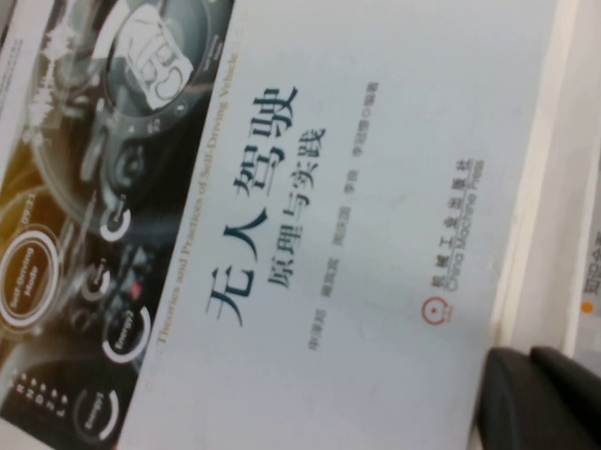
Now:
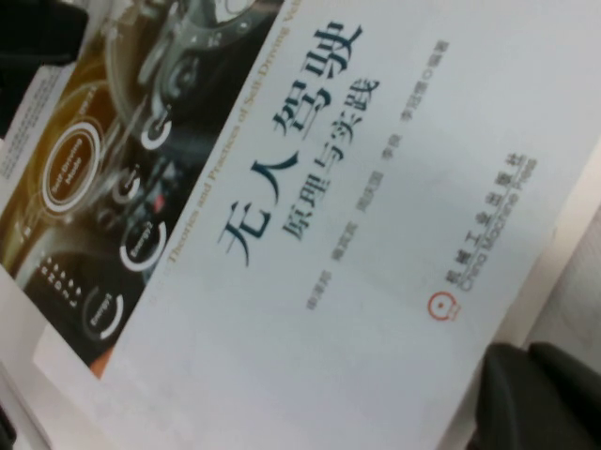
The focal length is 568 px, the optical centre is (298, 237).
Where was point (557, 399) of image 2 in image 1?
on the gripper
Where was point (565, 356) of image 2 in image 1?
on the gripper
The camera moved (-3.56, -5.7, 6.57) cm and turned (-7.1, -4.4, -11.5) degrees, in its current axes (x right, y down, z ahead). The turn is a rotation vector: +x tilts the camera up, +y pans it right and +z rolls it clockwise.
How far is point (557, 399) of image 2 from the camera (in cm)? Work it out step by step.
Match in image 1: it moves with the camera, so can't triangulate
Estimated depth ≈ 9.2 cm
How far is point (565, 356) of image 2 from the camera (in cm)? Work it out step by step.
Match in image 1: it moves with the camera, so can't triangulate
Estimated depth ≈ 10.9 cm
